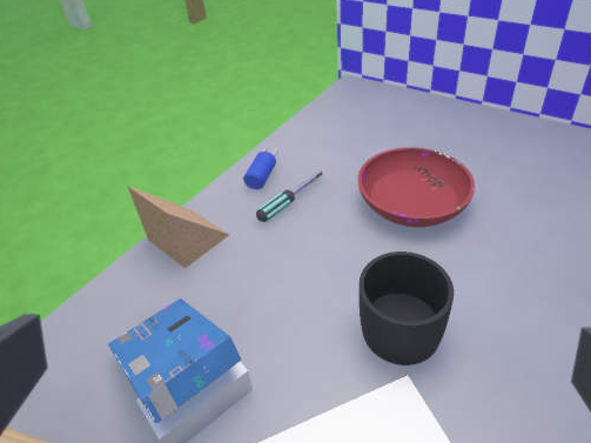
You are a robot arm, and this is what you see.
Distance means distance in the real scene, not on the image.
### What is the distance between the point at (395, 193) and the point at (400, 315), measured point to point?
roughly 142 millimeters

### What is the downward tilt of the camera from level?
roughly 43°

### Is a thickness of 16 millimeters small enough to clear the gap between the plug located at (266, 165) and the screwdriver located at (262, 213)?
yes

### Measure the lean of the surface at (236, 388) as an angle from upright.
roughly 1°

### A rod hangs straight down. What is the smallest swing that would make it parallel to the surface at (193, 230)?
roughly 0°

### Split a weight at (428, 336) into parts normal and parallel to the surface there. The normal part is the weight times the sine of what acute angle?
roughly 2°

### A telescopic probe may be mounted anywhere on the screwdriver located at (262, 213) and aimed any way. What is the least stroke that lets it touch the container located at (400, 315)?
roughly 128 millimeters

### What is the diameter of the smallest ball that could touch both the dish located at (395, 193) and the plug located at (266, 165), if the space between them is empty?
roughly 95 millimeters

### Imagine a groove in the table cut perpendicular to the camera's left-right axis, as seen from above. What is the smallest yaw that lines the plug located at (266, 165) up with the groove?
roughly 21°

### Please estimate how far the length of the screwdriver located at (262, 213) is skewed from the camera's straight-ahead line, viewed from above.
roughly 48°

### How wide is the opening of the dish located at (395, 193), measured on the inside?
roughly 99 millimeters

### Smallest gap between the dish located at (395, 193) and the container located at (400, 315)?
roughly 63 millimeters

